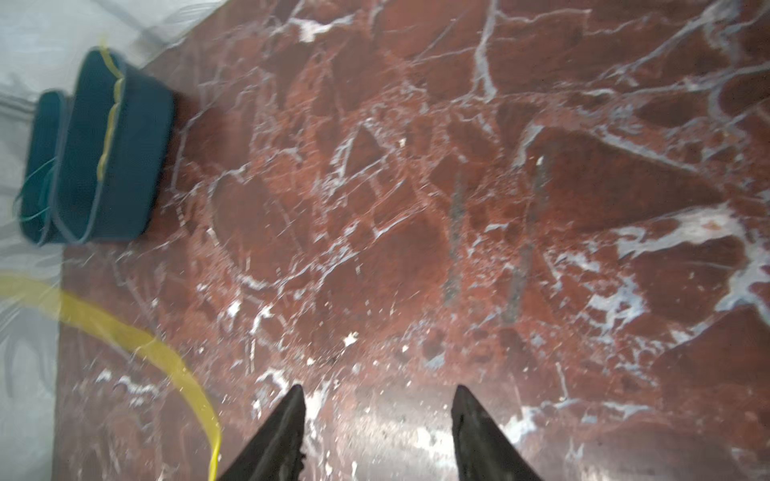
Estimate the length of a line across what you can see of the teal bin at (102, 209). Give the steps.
Physical size: about 21.6 cm
Edges: (91, 241), (132, 66)
Apparent size = sqrt((132 - 91)^2 + (241 - 66)^2) = 180 px
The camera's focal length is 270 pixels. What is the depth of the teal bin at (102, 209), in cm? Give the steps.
Depth = focal length * physical size / apparent size = 270 * 21.6 / 180 = 32.4 cm
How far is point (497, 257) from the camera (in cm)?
19.0
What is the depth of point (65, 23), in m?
0.413
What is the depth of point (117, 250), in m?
0.454
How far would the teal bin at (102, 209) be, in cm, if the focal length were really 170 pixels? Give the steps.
Depth = focal length * physical size / apparent size = 170 * 21.6 / 180 = 20.4 cm
